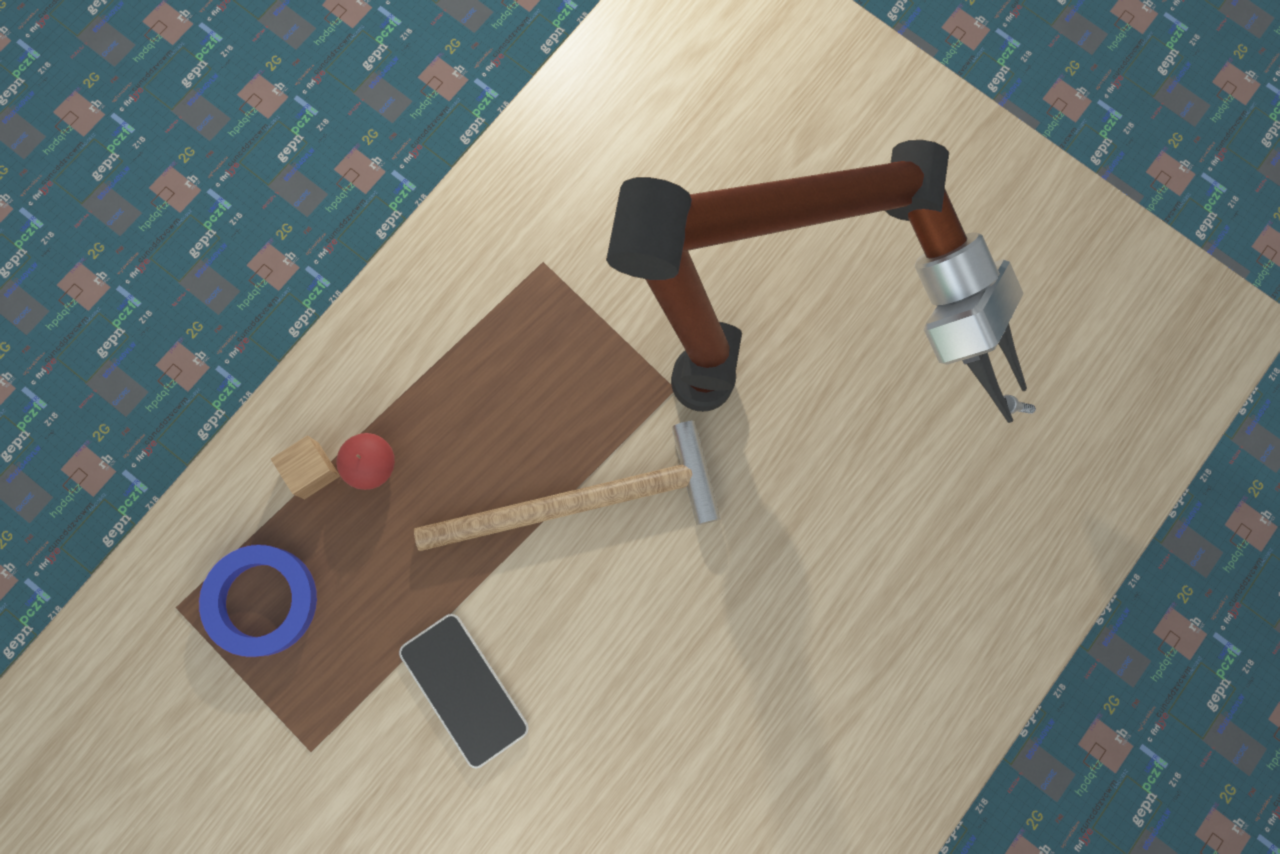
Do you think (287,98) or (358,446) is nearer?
(358,446)

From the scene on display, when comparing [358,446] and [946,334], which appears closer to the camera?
[946,334]

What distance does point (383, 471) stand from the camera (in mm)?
1116

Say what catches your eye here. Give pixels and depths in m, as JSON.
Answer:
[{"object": "bolt", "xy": [1018, 406], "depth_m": 1.029}]

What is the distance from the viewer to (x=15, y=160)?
75.19 inches

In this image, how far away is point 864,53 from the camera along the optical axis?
1.273m

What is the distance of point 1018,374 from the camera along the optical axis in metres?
1.072

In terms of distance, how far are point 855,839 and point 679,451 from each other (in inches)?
17.38

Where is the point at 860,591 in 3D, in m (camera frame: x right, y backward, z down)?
(0.238, -1.152, 0.177)

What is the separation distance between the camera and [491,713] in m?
1.106

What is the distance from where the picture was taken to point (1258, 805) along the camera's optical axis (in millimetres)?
1763

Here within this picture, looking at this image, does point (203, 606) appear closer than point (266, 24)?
Yes

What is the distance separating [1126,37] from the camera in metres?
2.023

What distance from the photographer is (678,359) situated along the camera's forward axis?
3.802 ft

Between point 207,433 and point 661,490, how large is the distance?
3.366ft

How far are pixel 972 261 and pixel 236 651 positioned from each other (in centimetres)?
82.3

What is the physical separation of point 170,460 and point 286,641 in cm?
85.6

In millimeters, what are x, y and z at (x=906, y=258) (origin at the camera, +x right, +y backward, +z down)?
(306, -1225, -193)
